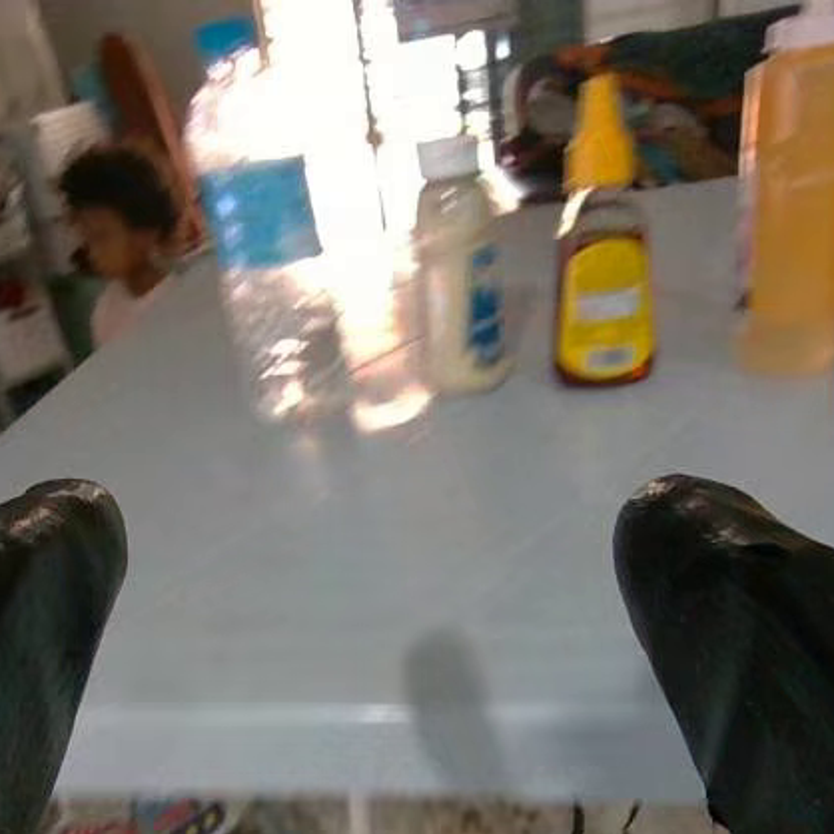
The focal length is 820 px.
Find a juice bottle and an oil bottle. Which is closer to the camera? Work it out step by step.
Juice bottle: at (813, 100), depth ~ 36.3 cm
Oil bottle: at (603, 328), depth ~ 42.3 cm
Depths: 36.3 < 42.3
Closer: juice bottle
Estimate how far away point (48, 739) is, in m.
0.080
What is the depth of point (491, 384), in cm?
45.8
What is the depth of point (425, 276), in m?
0.439
